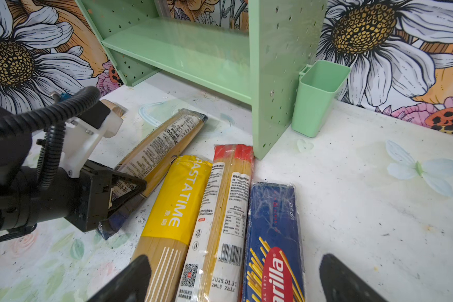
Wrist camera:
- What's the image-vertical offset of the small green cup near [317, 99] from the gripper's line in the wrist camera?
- 0.048 m up.
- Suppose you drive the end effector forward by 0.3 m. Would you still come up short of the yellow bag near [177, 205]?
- No.
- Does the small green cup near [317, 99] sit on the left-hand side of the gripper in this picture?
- No.
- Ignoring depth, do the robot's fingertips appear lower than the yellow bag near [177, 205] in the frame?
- Yes.
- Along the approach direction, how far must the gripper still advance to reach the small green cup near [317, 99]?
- ~0.238 m.
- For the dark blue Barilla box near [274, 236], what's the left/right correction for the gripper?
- 0.051 m to the right.
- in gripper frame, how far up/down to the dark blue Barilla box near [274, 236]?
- 0.085 m down.
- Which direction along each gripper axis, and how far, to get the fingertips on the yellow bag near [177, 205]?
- 0.085 m to the left, 0.083 m down and 0.148 m forward.
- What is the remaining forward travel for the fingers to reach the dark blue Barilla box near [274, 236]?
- ~0.093 m.
